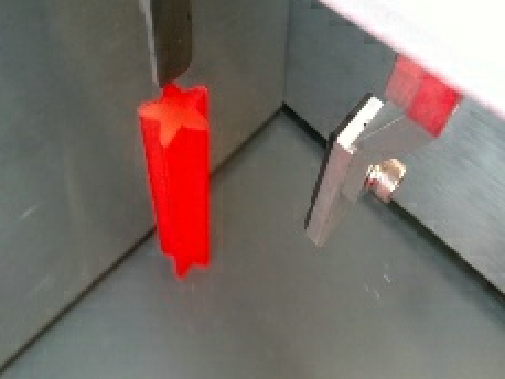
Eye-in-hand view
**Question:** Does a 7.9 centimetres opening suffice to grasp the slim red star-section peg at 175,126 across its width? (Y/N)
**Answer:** Y

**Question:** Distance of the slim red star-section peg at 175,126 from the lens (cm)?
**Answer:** 16.2

